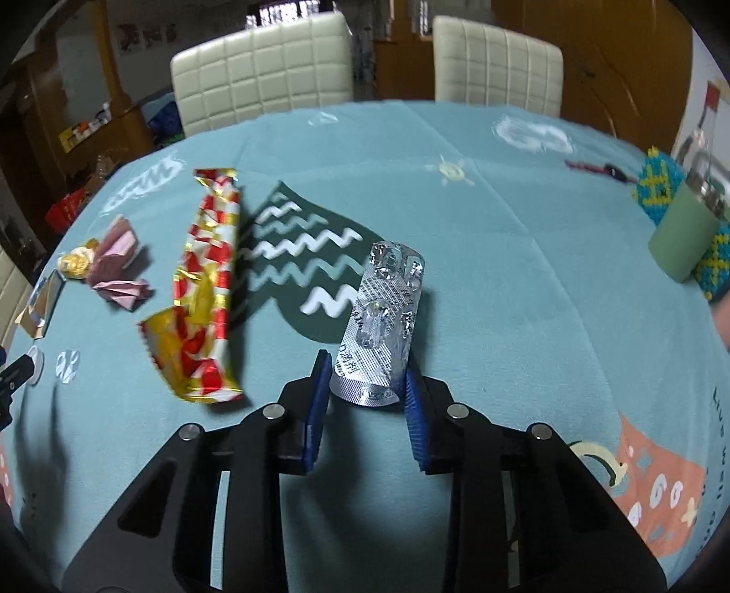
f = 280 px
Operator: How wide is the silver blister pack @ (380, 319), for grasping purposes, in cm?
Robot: 2.8 cm.
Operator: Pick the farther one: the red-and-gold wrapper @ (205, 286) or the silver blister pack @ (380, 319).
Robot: The red-and-gold wrapper.
